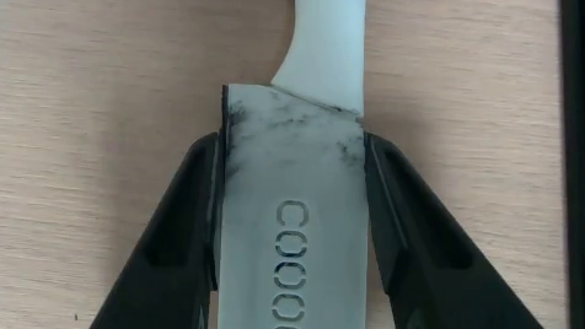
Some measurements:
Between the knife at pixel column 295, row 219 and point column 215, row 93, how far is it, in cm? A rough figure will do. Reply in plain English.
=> The vector from point column 215, row 93 to the knife at pixel column 295, row 219 has a length of 6 centimeters.
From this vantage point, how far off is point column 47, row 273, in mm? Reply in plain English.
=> Along the camera's viewing axis, point column 47, row 273 is 137 millimeters out.
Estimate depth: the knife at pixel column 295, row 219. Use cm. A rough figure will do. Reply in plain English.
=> Relative to the camera, the knife at pixel column 295, row 219 sits at a depth of 12 centimeters.
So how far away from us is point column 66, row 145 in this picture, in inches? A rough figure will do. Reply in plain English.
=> From the viewpoint of this photo, point column 66, row 145 is 6 inches away.
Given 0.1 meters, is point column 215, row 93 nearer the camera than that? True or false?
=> false
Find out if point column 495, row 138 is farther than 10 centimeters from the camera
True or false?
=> true
